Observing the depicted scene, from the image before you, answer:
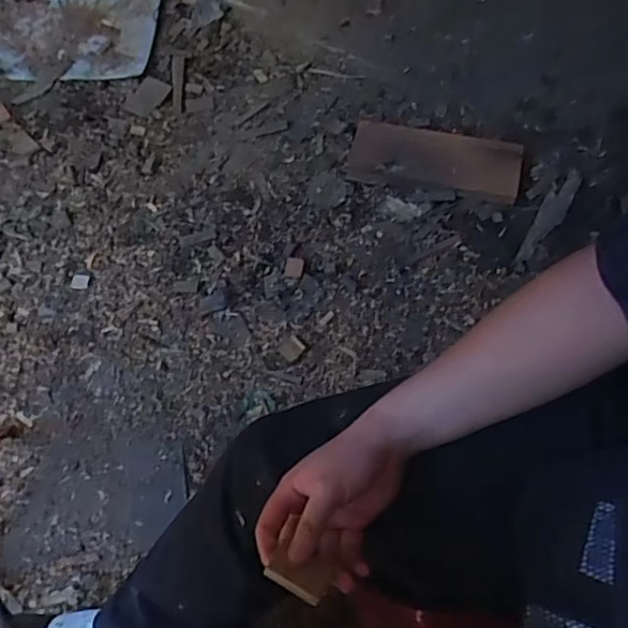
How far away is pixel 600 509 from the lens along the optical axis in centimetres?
42.5

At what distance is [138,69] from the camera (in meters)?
1.578

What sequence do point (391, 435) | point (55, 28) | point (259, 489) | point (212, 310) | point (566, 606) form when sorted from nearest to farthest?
1. point (566, 606)
2. point (391, 435)
3. point (259, 489)
4. point (212, 310)
5. point (55, 28)

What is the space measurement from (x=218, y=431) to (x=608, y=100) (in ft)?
3.478

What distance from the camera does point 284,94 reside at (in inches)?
57.90

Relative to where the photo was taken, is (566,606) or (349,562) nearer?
(566,606)

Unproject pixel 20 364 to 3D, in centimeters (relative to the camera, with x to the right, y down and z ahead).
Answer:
(-56.5, 9.8, 119.4)

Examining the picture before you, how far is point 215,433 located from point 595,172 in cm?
92.4

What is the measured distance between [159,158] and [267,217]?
0.318 metres

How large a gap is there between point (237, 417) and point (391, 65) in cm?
89.1

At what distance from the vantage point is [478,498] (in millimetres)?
505

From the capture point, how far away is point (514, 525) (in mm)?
495

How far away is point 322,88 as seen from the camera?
1454 millimetres

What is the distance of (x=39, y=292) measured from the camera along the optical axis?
129.0 cm

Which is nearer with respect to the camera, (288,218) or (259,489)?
(259,489)

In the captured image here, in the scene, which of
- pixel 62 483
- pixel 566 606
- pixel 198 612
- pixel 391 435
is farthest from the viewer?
pixel 62 483

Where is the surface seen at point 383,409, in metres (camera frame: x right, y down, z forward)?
(0.056, 0.078, 0.506)

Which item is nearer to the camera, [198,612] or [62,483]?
[198,612]

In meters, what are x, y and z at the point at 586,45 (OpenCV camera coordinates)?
(0.603, -0.593, 1.369)

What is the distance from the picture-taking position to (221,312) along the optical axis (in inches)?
47.94

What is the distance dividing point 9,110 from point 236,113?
57.1 centimetres

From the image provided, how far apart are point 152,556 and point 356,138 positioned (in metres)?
0.954

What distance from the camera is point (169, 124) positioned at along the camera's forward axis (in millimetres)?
1486
